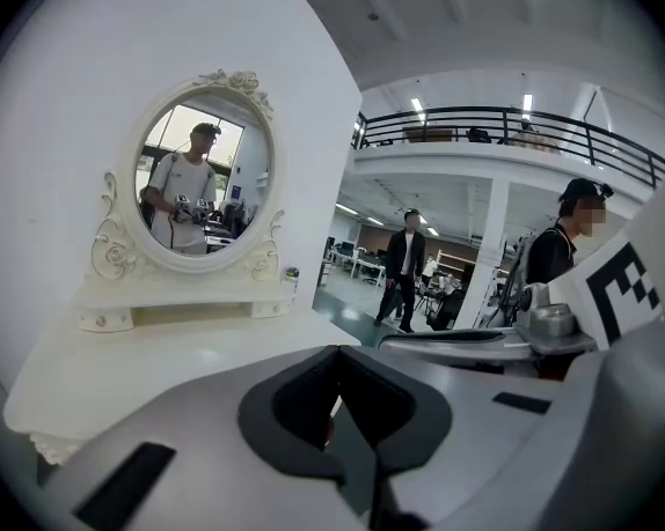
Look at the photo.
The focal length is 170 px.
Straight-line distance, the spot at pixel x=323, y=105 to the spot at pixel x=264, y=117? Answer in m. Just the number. 0.358
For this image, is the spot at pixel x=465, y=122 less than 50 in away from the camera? No
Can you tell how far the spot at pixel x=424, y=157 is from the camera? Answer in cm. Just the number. 219.2
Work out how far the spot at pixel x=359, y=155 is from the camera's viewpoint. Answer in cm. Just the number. 298.0
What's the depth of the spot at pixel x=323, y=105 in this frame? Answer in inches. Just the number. 26.0
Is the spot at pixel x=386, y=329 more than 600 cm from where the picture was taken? No
